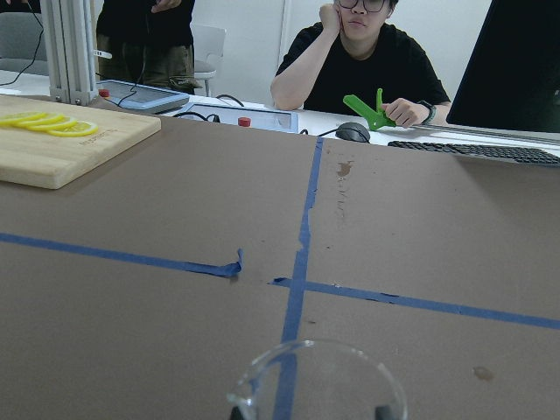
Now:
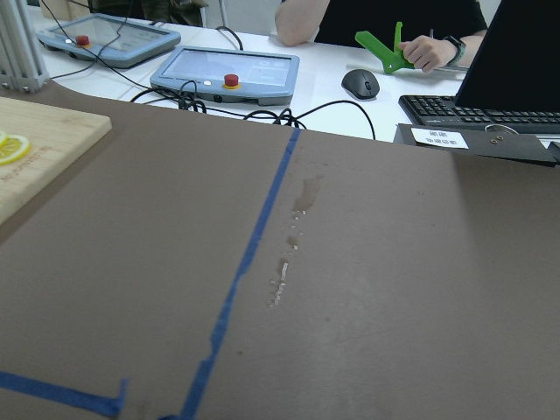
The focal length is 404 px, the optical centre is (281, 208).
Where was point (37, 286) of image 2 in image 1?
[131, 208]
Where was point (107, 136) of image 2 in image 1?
[158, 133]
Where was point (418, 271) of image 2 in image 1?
[454, 212]
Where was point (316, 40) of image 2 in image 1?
[305, 108]
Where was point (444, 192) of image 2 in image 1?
[456, 173]
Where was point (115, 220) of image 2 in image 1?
[186, 176]
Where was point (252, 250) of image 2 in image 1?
[312, 196]
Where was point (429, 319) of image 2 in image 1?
[475, 236]
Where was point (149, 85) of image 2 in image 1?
hidden
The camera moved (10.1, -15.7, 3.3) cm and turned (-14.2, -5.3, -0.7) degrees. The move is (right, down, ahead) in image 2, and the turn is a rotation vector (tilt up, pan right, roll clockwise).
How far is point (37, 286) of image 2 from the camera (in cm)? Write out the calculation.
In image 1: (131, 208)
Lens distortion: small
Corrected for the turn = (131, 208) rotated by (14.2, 5.3, 0.7) degrees = (169, 106)
Parallax in y = 106 - 286 = -180 px
Pixels from centre = 106 - 208 = -102 px
Depth = (focal length * move down - pixels from centre * move ahead) / parallax = (404 * (-15.7) - (-102) * 3.3) / (-180) = (-6342.8 - (-336.6)) / (-180) = -6006.2 / (-180) = 33.4 cm
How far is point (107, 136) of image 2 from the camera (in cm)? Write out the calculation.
In image 1: (158, 133)
Lens distortion: small
Corrected for the turn = (158, 133) rotated by (14.2, 5.3, 0.7) degrees = (191, 24)
Parallax in y = 24 - 136 = -112 px
Pixels from centre = 24 - 208 = -184 px
Depth = (focal length * move down - pixels from centre * move ahead) / parallax = (404 * (-15.7) - (-184) * 3.3) / (-112) = (-6342.8 - (-607.2)) / (-112) = -5735.6 / (-112) = 51.2 cm
